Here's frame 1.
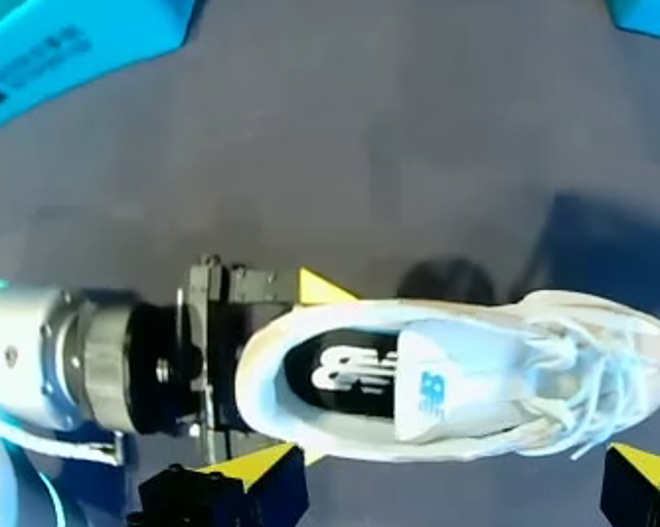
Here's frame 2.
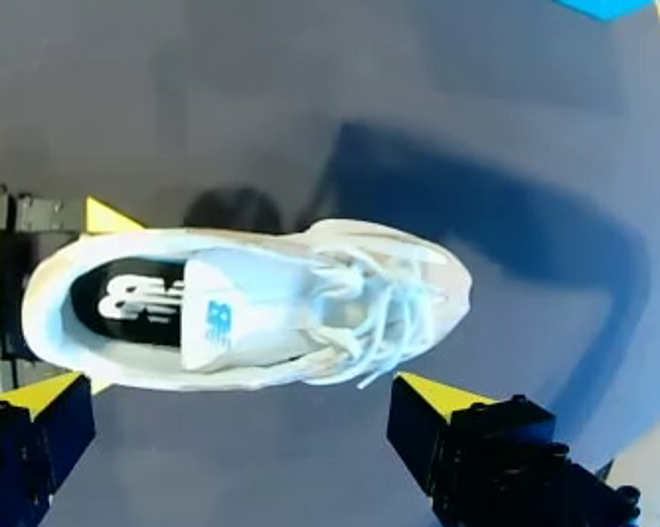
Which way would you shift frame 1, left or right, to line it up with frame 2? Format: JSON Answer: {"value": "left"}
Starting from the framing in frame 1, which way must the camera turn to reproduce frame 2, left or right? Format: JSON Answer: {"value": "right"}
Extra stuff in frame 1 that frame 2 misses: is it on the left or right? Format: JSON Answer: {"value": "left"}
